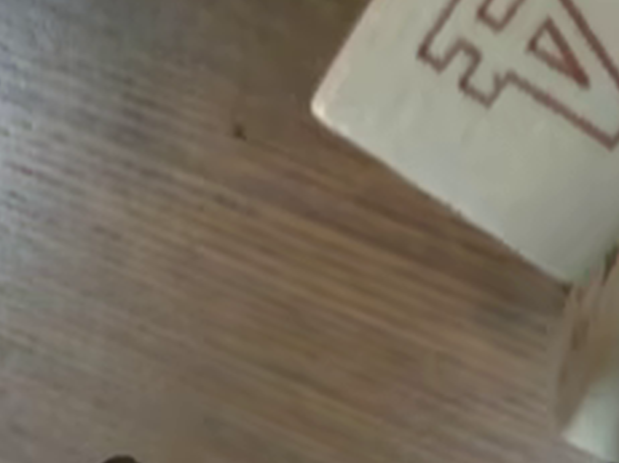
<question>What depth does the camera see the surface at (x=71, y=215) at?</question>
<answer>128mm</answer>
<question>Is it more than 200mm from the camera to the surface at (x=438, y=172)?</question>
<answer>No</answer>
<question>Give the depth of the surface at (x=430, y=442) relative to the camera.</question>
<answer>125mm</answer>
<question>What's the camera depth reading for the surface at (x=20, y=357)?</question>
<answer>141mm</answer>
<question>Estimate the distance from the camera to the surface at (x=510, y=287).</question>
<answer>112mm</answer>
<question>If you measured from the camera, would the surface at (x=95, y=250) or the surface at (x=494, y=124) be closer?</question>
<answer>The surface at (x=494, y=124)</answer>
